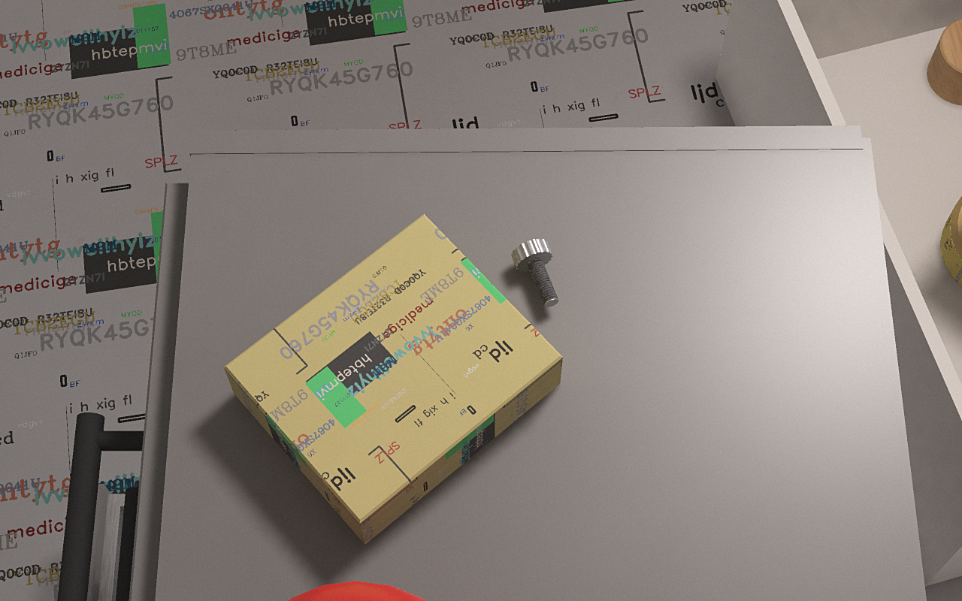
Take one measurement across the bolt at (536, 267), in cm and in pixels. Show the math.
Real size ≈ 2.6 cm
Edges: (526, 241), (552, 305)
Apparent size = √((552 - 526)² + (305 - 241)²) = 69 px
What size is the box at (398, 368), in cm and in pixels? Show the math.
Real size ≈ 9.3 cm
Edges: (291, 458), (496, 288)
Apparent size = √((496 - 291)² + (458 - 288)²) = 266 px
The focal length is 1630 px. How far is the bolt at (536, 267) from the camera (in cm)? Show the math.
Distance = focal length × real size / apparent size = 1630 × 2.6 / 69 = 61.4 cm
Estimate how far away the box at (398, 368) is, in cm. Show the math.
Distance = focal length × real size / apparent size = 1630 × 9.3 / 266 = 57.0 cm
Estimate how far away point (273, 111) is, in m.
1.193
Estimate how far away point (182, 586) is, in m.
0.560
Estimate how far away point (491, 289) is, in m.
0.577
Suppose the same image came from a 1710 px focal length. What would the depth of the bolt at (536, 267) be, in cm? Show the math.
Distance = focal length × real size / apparent size = 1710 × 2.6 / 69 = 64.4 cm
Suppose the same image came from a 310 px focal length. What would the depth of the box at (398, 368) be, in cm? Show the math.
Distance = focal length × real size / apparent size = 310 × 9.3 / 266 = 10.8 cm
